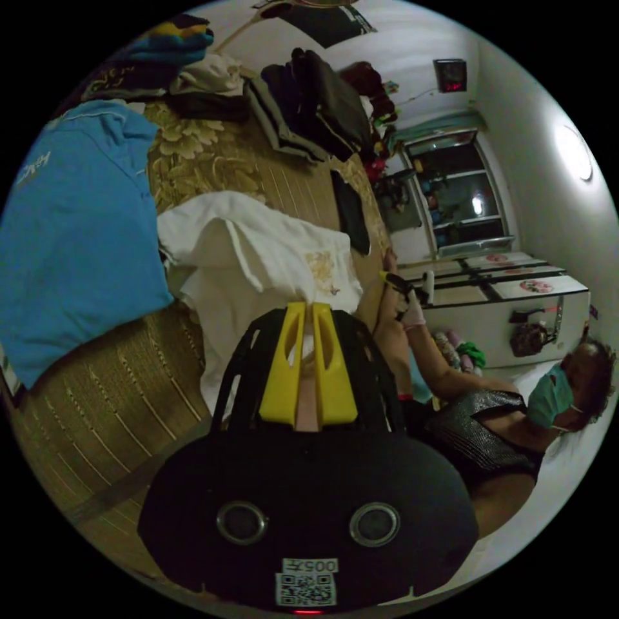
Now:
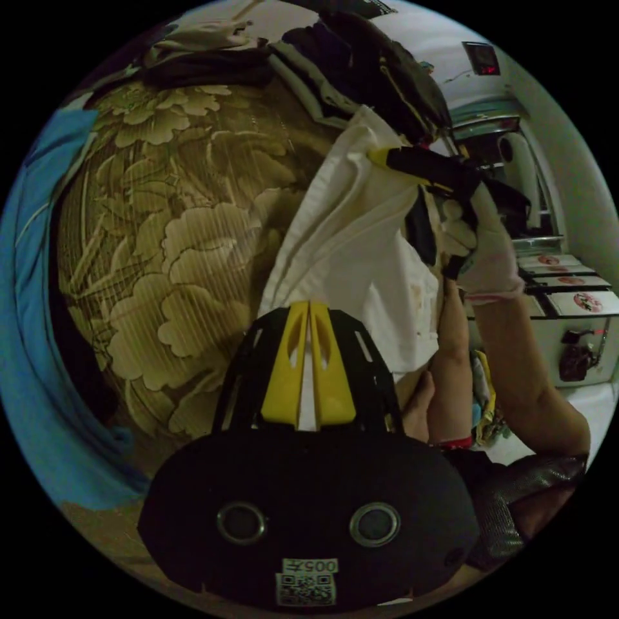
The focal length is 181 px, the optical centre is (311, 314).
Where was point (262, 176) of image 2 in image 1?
[241, 185]
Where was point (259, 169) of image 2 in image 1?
[239, 182]
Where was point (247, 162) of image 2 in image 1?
[233, 177]
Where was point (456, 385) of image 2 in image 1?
[394, 344]
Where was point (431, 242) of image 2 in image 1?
[364, 236]
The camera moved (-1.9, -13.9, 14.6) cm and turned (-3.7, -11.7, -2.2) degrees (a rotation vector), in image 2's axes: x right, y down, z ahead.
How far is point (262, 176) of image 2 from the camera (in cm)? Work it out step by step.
In image 1: (241, 185)
Lens distortion: too large to triangulate
Estimated depth ≈ 17.1 cm
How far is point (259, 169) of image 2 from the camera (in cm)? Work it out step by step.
In image 1: (239, 182)
Lens distortion: too large to triangulate
Estimated depth ≈ 16.7 cm
